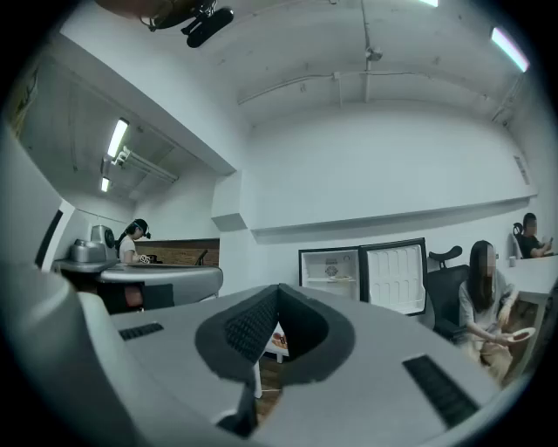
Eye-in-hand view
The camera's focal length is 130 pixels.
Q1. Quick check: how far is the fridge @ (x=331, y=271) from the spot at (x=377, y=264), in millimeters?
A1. Around 377 millimeters, point to point.

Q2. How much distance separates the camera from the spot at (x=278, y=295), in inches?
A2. Estimated at 4 inches.

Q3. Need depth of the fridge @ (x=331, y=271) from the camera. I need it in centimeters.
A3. About 94 centimeters from the camera.

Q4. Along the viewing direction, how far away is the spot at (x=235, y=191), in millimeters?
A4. It's roughly 1278 millimeters from the lens.

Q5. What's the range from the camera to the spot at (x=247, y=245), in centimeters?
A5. It's 126 centimeters away.

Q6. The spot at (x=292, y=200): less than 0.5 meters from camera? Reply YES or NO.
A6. NO.

